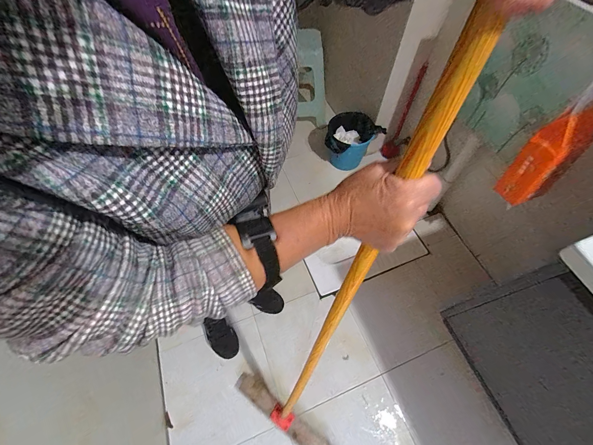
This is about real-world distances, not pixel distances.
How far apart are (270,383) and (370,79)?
158.4 centimetres

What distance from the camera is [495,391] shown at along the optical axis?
0.794 m

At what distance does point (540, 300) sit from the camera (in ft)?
2.003

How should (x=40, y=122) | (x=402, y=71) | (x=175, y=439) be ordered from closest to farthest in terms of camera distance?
(x=40, y=122)
(x=175, y=439)
(x=402, y=71)

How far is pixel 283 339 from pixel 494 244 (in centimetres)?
111.9

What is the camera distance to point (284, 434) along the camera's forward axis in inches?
38.49

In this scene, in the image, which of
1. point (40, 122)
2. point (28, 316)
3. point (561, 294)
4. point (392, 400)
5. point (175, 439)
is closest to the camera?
point (40, 122)

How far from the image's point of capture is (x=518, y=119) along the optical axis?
1.117 metres

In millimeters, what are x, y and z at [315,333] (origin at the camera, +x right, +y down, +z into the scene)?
(84, 486, 1183)

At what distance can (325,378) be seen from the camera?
1076 mm

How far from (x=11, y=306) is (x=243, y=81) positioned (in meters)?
0.186

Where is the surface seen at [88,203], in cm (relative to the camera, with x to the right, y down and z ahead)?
(-10.6, -1.0, 13.7)

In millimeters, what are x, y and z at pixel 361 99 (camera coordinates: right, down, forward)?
(396, -744, 1630)

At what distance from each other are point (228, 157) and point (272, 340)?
1.101m

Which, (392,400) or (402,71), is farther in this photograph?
(402,71)

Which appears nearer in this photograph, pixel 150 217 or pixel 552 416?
pixel 150 217

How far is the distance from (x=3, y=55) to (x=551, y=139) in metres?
1.419

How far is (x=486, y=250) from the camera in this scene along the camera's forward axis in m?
1.391

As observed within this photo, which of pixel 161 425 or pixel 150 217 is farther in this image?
pixel 161 425

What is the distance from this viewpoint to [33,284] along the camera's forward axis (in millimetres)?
149

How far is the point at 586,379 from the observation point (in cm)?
55.0

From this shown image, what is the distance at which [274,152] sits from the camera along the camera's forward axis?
226 mm

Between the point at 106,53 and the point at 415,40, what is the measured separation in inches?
63.53
